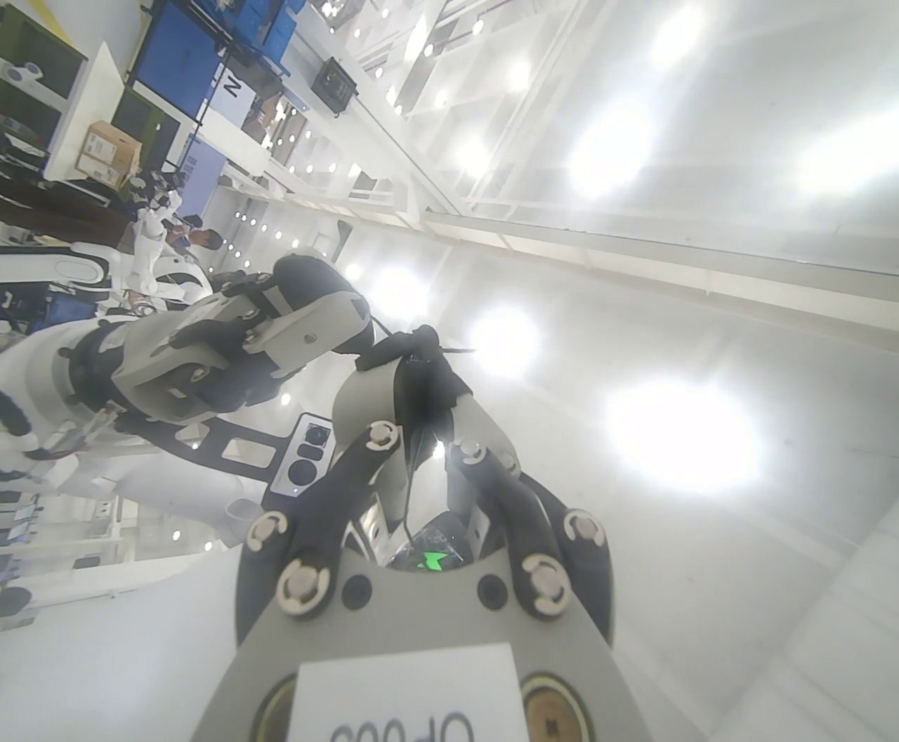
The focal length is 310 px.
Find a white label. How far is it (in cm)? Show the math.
Position in the image: (463, 694)
Endpoints: (296, 692), (520, 692)
Apparent size = 520 - 296 = 224 px
Real size ≈ 3.8 cm
Distance from the camera = focal length · real size / apparent size = 310 · 3.8 / 224 = 5.3 cm
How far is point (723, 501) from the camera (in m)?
1.67
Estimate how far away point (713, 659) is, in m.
1.52
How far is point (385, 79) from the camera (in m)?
5.31
